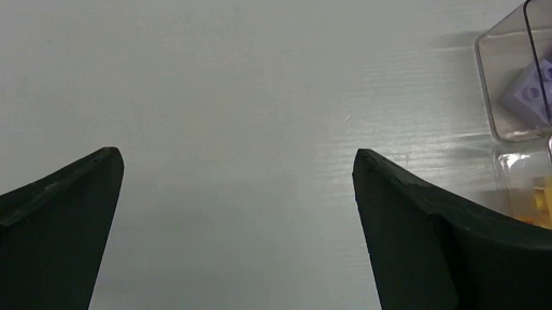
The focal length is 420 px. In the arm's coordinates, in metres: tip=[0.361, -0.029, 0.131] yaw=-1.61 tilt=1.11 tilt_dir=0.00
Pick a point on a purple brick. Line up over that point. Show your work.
Purple brick: pixel (522, 99)
Where the gripper would land: (258, 180)
Gap right in the image ≈ 0.167 m
Gap up in the image ≈ 0.047 m
Image right, in the arm's axes = (cos(yaw), sin(yaw)) = (cos(-1.61), sin(-1.61)) = (-0.039, -0.999)
Image up, in the arm's axes = (-sin(yaw), cos(yaw)) = (0.999, -0.039)
Move = gap right × image right + gap up × image up = 0.167 × (-0.039, -0.999) + 0.047 × (0.999, -0.039) = (0.040, -0.169) m
Goal = tip + move = (0.361, -0.029) + (0.040, -0.169) = (0.401, -0.198) m
Distance to move = √(0.040² + (-0.169)²) = 0.174 m
Lined up before the move (within 0.02 m)? 0.174 ≥ 0.02, so no
